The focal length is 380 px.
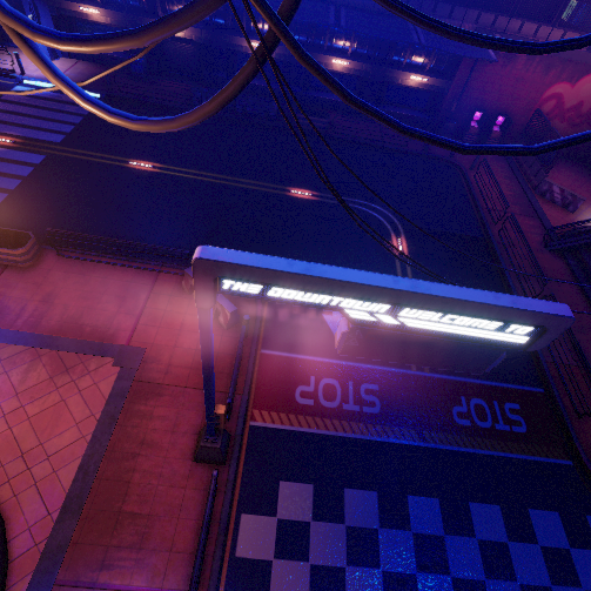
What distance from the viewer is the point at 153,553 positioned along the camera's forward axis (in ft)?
27.8

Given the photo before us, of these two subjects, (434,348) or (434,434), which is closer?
(434,348)

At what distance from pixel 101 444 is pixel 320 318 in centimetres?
805

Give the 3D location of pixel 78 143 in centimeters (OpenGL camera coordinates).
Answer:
(-1085, 751, -1934)

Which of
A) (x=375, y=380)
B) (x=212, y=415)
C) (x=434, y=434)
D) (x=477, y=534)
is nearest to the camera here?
(x=212, y=415)

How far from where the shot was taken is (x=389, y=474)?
10661mm

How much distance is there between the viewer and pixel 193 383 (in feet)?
37.5

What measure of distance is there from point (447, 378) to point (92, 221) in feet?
50.1

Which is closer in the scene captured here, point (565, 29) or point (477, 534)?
point (477, 534)

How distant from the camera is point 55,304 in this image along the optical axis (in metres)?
12.6

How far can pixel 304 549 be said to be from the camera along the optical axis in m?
9.11

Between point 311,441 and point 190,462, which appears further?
point 311,441

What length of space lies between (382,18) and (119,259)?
1924cm

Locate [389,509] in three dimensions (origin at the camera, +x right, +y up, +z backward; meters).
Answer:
(2.59, -5.90, -10.02)

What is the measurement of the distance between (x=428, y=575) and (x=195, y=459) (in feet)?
21.7

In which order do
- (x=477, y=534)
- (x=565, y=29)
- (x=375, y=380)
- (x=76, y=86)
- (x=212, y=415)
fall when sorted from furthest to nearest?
1. (x=565, y=29)
2. (x=375, y=380)
3. (x=477, y=534)
4. (x=212, y=415)
5. (x=76, y=86)

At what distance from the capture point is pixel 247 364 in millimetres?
12161

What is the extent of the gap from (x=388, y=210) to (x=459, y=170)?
25.1 feet

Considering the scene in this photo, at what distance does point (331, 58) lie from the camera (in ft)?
78.7

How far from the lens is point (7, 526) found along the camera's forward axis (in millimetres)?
8420

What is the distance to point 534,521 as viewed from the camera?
10.4 meters

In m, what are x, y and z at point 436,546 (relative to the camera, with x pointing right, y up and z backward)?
(3.73, -6.66, -9.57)

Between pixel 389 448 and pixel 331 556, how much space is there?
3.42 m
